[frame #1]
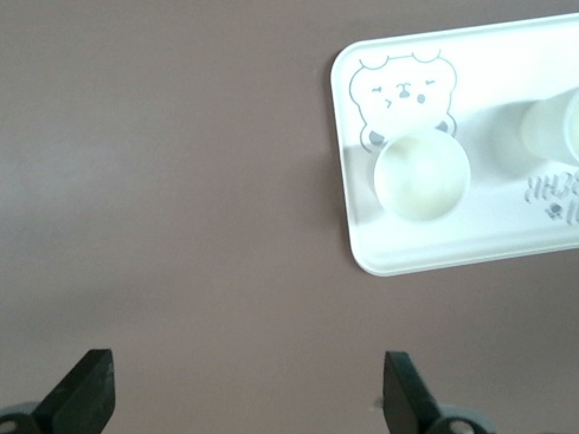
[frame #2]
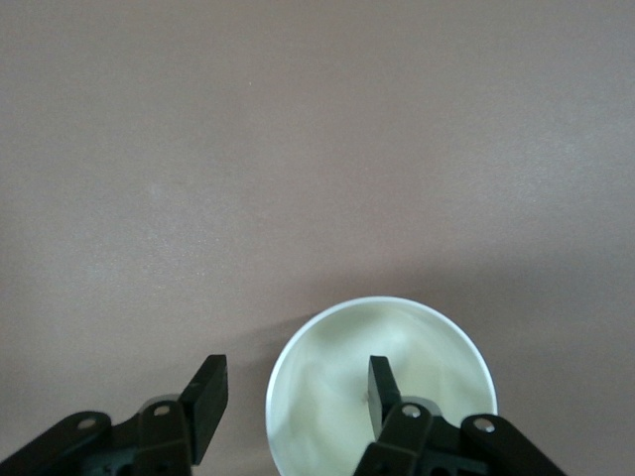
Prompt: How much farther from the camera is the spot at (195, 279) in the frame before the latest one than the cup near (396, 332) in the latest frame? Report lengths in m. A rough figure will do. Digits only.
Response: 0.25

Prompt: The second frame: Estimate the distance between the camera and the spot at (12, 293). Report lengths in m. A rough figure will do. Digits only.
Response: 0.21

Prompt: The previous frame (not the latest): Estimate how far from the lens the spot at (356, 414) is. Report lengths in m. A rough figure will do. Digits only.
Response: 0.48

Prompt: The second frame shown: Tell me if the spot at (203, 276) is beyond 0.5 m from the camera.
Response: No

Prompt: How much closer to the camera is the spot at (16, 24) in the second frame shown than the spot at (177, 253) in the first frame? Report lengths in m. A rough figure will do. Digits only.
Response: 0.23

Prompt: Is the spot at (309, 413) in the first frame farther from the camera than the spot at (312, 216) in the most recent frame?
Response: Yes

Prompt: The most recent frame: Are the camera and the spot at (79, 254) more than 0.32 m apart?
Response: No

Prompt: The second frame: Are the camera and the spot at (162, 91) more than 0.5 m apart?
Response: No

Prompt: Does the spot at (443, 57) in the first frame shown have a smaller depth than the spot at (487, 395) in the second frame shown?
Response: No

